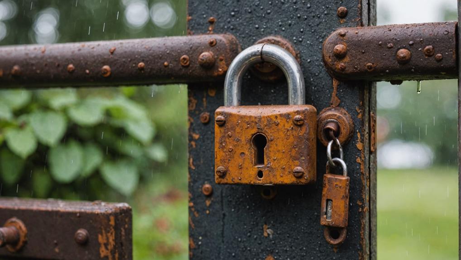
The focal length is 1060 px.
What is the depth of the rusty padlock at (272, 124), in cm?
62.3
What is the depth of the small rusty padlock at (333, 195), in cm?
61.7
